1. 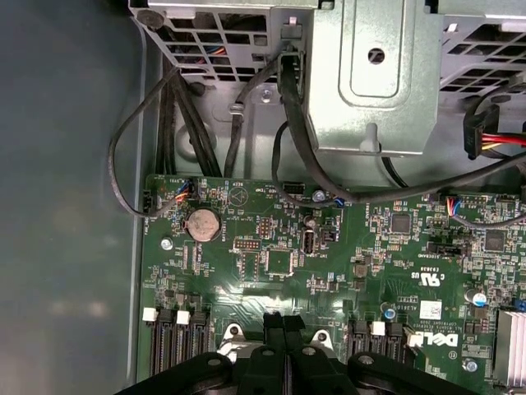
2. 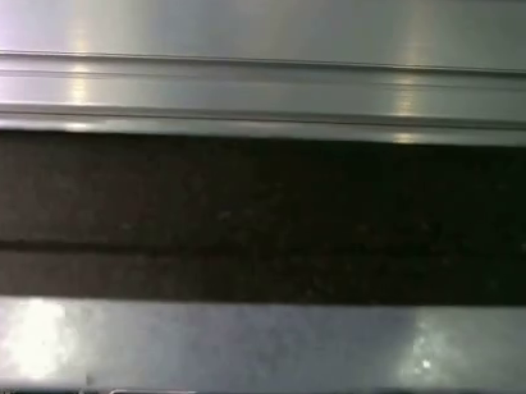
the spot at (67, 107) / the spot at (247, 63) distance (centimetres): 8
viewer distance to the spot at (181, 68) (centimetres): 21
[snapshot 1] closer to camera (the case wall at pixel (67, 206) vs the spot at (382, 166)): case wall at pixel (67, 206)
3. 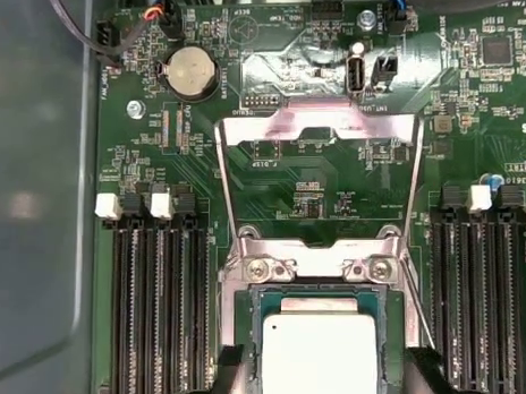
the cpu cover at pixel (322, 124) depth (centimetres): 18
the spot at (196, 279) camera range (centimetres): 18
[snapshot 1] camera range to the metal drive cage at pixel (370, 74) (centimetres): 12
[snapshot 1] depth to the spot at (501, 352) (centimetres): 20
